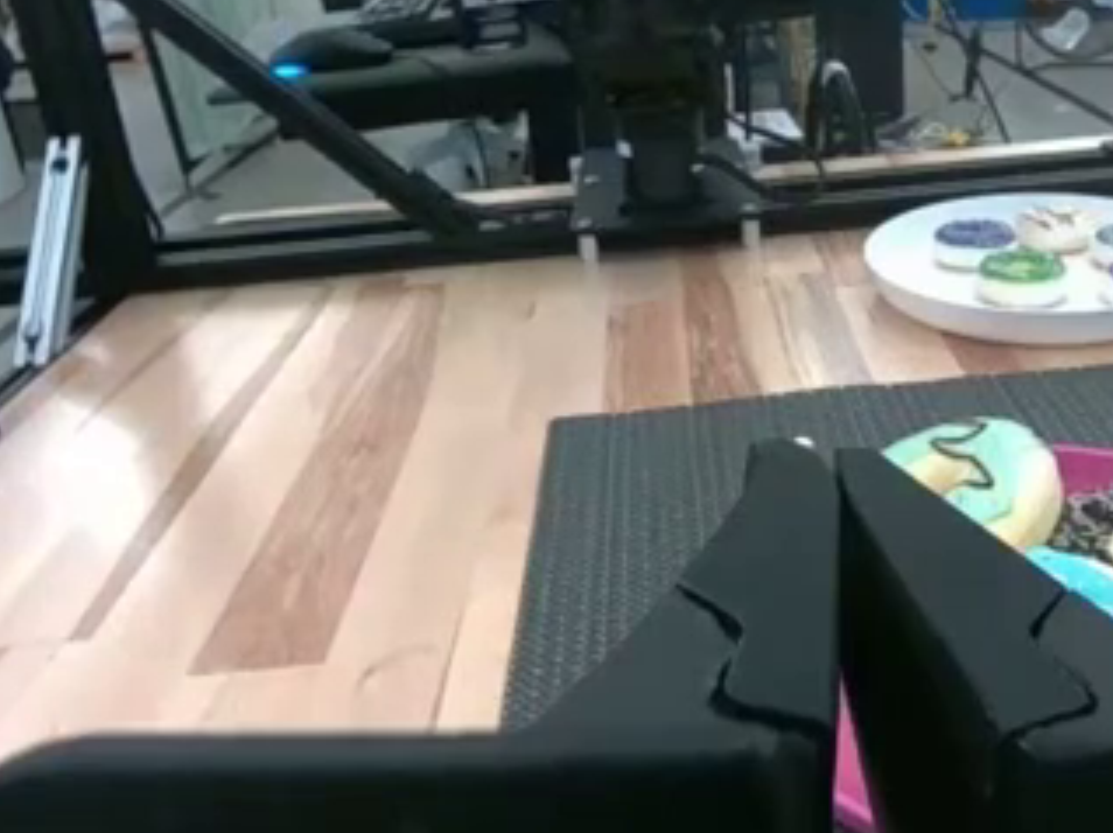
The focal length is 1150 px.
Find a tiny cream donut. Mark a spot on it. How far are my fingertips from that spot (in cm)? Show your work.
Where the fingertips would meet: pixel (834, 490), depth ~ 10.9 cm
Tiny cream donut: pixel (1016, 274), depth ~ 60.9 cm
Ahead = object depth - fingertip depth = 60.9 - 10.9 = 50.0 cm
Right of the fingertips ~ 14.6 cm
Down from the fingertips ~ -3.0 cm
Total distance = sqrt(ahead**2 + right**2 + down**2) = sqrt(50.0**2 + 14.6**2 + (-3.0)**2) = 52.2 cm
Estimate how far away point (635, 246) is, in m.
0.751
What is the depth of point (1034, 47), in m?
3.849
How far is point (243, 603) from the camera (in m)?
0.412
